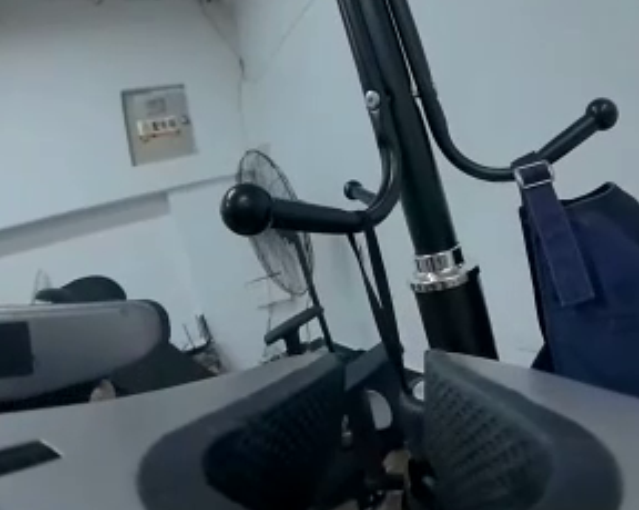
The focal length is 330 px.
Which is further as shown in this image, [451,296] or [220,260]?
[220,260]

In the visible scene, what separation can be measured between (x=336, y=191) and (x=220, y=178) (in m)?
1.106

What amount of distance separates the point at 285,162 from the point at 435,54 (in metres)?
1.480

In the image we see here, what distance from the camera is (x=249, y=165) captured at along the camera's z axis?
2582 mm

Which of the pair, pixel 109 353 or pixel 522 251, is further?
pixel 522 251

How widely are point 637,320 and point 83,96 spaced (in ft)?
9.627

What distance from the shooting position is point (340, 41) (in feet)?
4.833

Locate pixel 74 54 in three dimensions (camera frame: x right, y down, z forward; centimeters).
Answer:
(-188.9, -137.9, 199.4)

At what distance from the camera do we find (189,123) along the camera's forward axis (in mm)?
2440

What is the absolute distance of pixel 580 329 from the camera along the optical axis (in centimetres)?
16.2

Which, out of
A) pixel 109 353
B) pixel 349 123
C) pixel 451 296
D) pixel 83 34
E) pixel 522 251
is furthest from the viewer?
pixel 83 34

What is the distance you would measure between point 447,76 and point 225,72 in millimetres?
2162

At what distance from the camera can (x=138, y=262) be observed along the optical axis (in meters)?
2.335

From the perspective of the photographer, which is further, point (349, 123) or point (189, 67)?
point (189, 67)

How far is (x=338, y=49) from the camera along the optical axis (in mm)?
1513

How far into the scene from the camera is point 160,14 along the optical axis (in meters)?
2.272

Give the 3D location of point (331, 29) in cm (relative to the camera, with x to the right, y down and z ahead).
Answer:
(3.1, -115.9, 149.9)

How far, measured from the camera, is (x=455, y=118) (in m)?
1.090

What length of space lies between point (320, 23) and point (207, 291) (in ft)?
6.481

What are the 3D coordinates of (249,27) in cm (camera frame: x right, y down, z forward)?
(-60.9, -174.8, 227.0)

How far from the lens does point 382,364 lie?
79.5cm

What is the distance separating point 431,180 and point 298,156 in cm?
206.8

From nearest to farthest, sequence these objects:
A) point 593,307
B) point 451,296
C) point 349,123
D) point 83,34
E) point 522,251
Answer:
point 593,307 → point 451,296 → point 522,251 → point 349,123 → point 83,34
